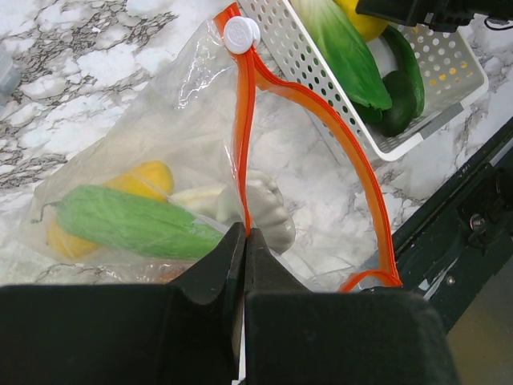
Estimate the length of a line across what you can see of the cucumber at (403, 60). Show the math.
Physical size ≈ 12.9 cm
Opposite edges: (391, 26), (422, 110)
Size in pixels = √((422 - 391)² + (110 - 26)²) = 90 px
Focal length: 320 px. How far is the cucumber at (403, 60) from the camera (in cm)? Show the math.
Distance from the camera = focal length · physical size / size in pixels = 320 · 12.9 / 90 = 45.9 cm
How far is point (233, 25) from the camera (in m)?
0.140
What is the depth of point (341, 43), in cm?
34.2
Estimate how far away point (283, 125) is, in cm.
38.8
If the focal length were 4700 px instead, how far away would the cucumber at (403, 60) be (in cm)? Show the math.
Distance from the camera = focal length · physical size / size in pixels = 4700 · 12.9 / 90 = 673.7 cm
